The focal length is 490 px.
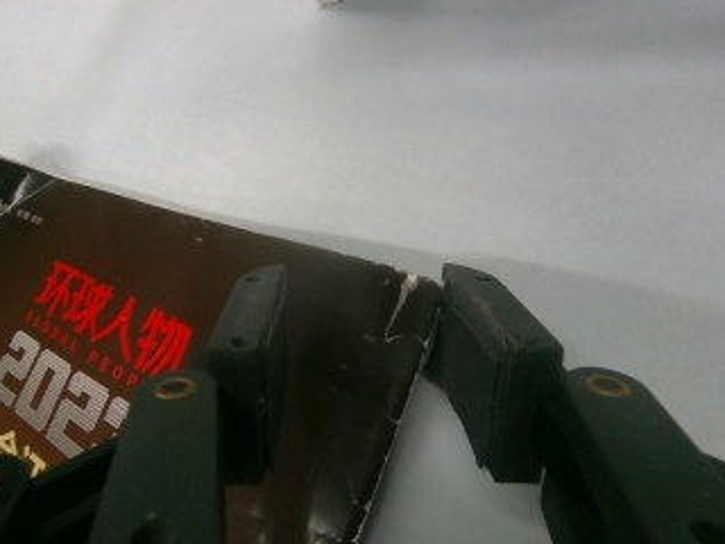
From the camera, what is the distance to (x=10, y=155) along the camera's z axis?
21.6 cm

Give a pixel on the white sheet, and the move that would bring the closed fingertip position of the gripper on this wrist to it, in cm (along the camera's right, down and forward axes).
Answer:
(519,137), offset (4.0, -4.0, 1.3)

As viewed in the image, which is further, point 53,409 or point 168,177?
point 168,177

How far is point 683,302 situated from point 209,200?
0.129 meters

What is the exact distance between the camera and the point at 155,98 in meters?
0.187

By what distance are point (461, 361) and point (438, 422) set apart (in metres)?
0.024

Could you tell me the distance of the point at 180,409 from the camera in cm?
6.3

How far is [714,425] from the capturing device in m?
0.093

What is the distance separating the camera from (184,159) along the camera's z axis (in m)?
0.169

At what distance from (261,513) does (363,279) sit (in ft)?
0.163

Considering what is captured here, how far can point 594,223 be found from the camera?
0.112 m

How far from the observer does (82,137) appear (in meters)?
0.198

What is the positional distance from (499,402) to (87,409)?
116 mm

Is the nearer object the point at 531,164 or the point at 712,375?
the point at 712,375

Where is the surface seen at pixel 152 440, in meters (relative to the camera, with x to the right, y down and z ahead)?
(-0.025, 0.020, 0.057)

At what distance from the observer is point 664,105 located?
0.115 metres

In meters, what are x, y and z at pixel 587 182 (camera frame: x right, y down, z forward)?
(0.050, -0.020, 0.115)

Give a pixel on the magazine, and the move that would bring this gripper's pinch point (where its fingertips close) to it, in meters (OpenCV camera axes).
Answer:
(123, 341), offset (-0.068, 0.013, 0.024)

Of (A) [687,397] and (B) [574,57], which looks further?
(B) [574,57]
